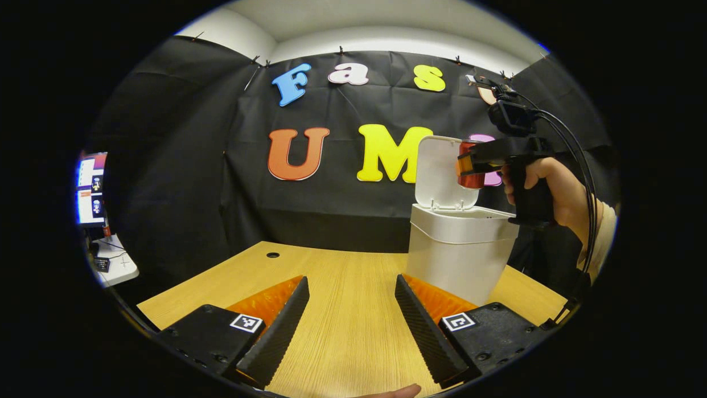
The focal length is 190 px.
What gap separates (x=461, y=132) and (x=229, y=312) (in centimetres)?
109.9

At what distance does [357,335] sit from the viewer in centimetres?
27.7

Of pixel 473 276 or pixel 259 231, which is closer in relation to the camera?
pixel 473 276

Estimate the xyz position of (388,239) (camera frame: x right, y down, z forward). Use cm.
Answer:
(15.7, 20.8, 78.4)

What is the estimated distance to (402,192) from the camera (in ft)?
2.696

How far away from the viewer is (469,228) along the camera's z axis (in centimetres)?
24.2

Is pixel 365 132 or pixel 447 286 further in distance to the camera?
pixel 365 132

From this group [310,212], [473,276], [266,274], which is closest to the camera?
[473,276]

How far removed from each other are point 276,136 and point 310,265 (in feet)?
2.430

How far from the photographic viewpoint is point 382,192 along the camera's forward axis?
32.55 inches

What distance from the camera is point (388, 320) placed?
327 millimetres

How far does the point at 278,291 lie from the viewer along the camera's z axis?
0.110 m

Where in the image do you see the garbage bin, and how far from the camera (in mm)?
(456,254), 252 mm

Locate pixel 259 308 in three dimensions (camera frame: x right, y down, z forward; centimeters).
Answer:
(-6.0, 7.8, 8.4)

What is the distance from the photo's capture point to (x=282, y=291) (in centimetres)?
11.1

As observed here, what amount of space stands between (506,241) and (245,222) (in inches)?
42.46

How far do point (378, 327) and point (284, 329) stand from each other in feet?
1.120

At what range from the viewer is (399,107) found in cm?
84.9

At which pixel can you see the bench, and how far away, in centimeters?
(345,314), 35.3 centimeters
